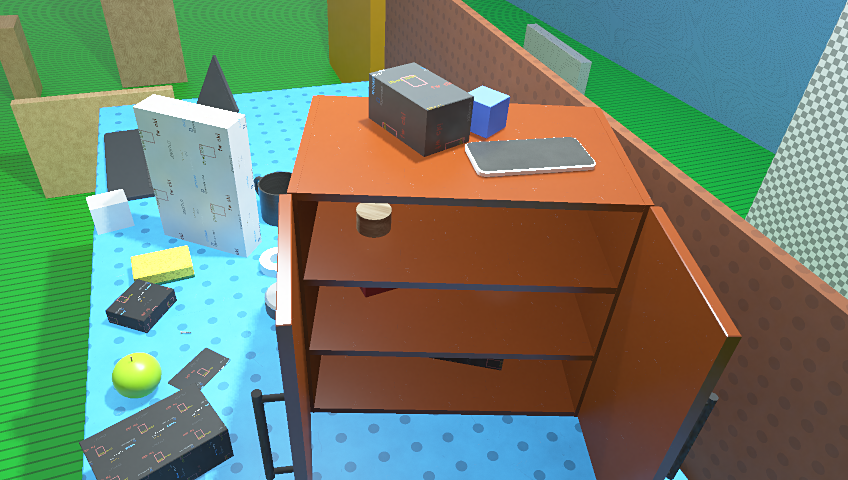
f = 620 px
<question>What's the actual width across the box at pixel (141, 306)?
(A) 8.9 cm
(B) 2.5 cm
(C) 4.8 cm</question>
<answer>(A) 8.9 cm</answer>
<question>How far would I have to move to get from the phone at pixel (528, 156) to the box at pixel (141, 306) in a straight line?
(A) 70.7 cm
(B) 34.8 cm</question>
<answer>(A) 70.7 cm</answer>
